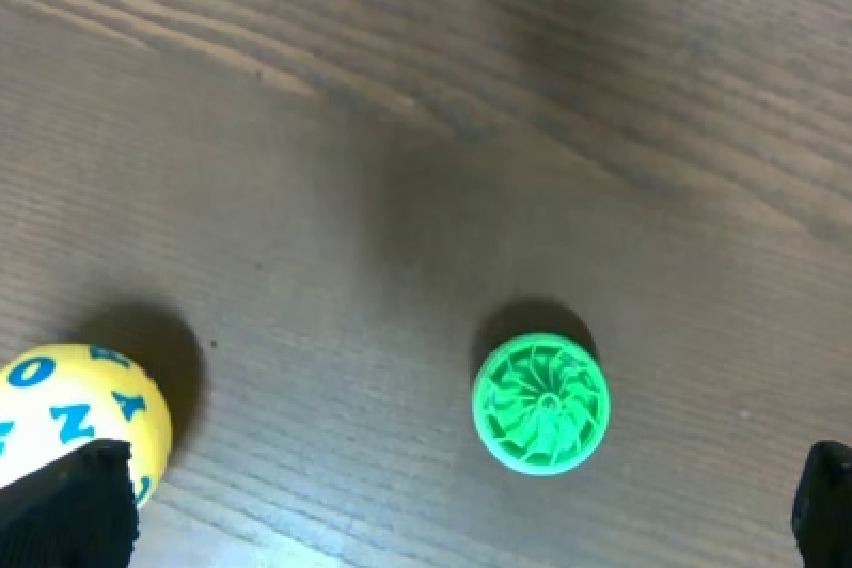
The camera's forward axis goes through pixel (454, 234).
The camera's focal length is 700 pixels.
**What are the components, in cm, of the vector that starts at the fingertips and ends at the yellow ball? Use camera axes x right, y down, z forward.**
(-12.0, 1.7, 12.3)

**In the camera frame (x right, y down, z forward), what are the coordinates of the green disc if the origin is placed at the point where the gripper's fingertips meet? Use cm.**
(3.4, 2.9, 16.2)

